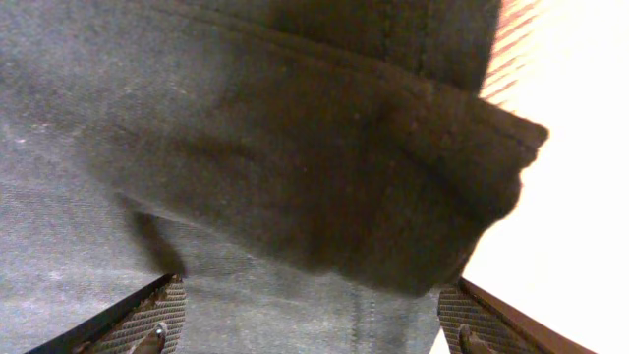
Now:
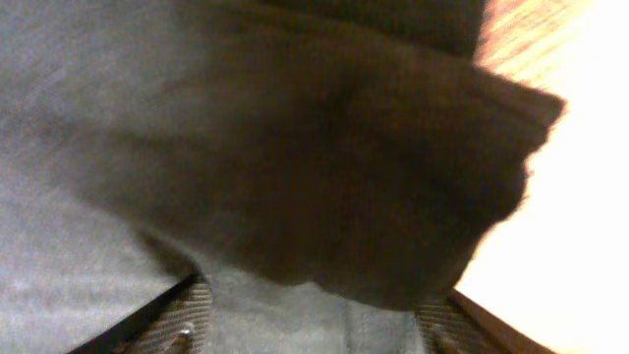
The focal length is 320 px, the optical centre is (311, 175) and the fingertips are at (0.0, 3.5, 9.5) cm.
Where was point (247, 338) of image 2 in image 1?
[260, 331]
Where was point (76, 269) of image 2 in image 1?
[108, 264]
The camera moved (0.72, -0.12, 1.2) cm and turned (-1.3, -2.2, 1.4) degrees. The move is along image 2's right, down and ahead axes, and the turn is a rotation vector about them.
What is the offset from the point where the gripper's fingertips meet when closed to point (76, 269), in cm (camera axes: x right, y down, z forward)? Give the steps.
Match in image 1: (108, 264)
Lens distortion: small
With the camera's turn undone = (108, 264) rotated by (1.3, 2.2, -1.4) degrees = (128, 259)
Disparity in x = 128 - 76 = 52 px
Pixels from centre = 128 - 311 = -183 px
Depth = (focal length × move right - pixels from centre × move ahead) / disparity = (320 × 0.72 - (-183) × 1.2) / 52 = (230.4 - (-219.6)) / 52 = 450 / 52 = 8.7 cm
Right of the camera ≈ -6.5 cm
Down from the camera ≈ 2.6 cm
Offset = (right, down, depth) - fingertips = (-6.5, 2.6, 8.7) - (0.0, 3.5, 9.5) = (-6.5, -0.9, -0.8) cm
Would the fingertips close on that exact spot? no
